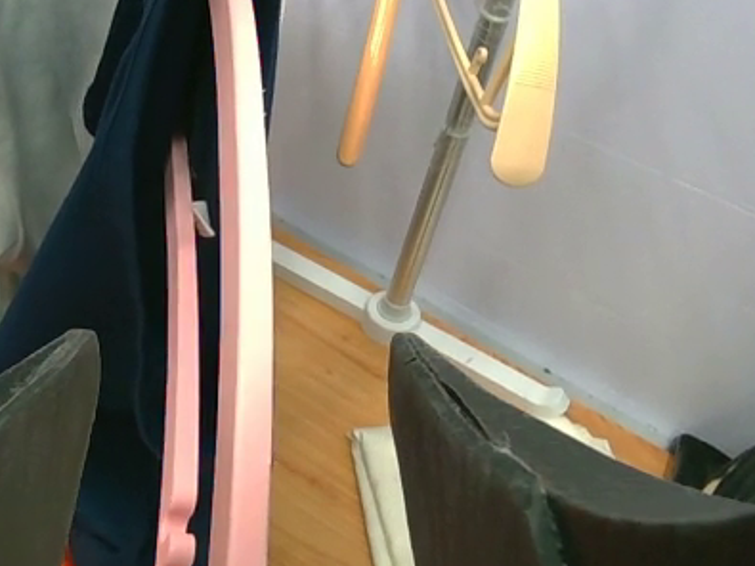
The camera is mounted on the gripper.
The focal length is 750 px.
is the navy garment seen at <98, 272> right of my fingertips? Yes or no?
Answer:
No.
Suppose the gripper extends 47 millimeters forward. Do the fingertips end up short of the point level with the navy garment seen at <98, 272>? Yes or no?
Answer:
Yes.
